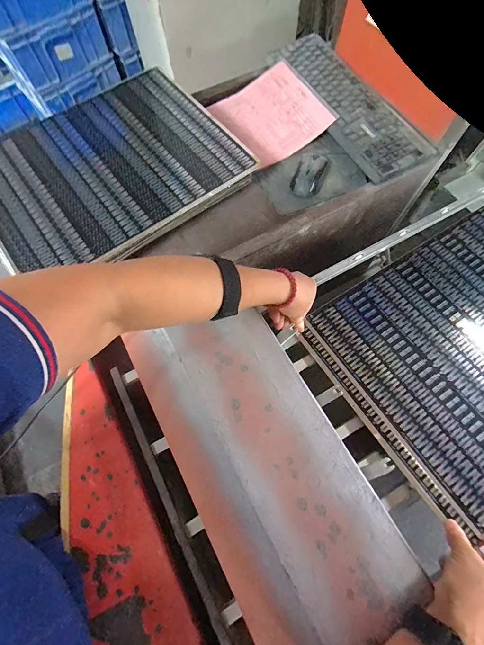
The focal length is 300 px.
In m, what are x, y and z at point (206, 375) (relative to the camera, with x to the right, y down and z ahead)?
(-0.047, 0.070, 0.395)

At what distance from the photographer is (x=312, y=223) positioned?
1.799ft

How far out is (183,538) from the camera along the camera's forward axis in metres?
0.378

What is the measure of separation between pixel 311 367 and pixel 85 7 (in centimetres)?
149.7

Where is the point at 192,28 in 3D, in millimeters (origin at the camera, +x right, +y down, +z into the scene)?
(-159, -934, 947)

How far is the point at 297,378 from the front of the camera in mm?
391

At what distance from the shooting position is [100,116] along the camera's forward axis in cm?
55.1

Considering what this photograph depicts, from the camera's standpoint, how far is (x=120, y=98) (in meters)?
0.568

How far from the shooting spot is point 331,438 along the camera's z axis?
14.21 inches

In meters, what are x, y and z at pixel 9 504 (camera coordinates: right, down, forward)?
(-0.297, 0.232, 0.380)

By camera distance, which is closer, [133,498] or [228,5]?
[133,498]

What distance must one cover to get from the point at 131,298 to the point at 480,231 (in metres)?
0.620

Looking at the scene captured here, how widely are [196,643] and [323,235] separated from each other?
0.640 meters

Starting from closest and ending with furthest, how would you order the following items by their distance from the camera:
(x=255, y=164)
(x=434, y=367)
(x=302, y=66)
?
(x=434, y=367) → (x=255, y=164) → (x=302, y=66)

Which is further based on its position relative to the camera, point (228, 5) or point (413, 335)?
point (228, 5)

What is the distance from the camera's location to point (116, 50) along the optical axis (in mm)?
1214

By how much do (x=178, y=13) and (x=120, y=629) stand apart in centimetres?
139.8

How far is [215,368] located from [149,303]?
168 mm

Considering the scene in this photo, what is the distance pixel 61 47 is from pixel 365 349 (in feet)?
4.916

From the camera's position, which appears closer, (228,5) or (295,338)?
(295,338)

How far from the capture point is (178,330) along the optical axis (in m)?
0.419

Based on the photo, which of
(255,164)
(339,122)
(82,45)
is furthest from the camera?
(82,45)

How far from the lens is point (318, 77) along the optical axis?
0.655 metres
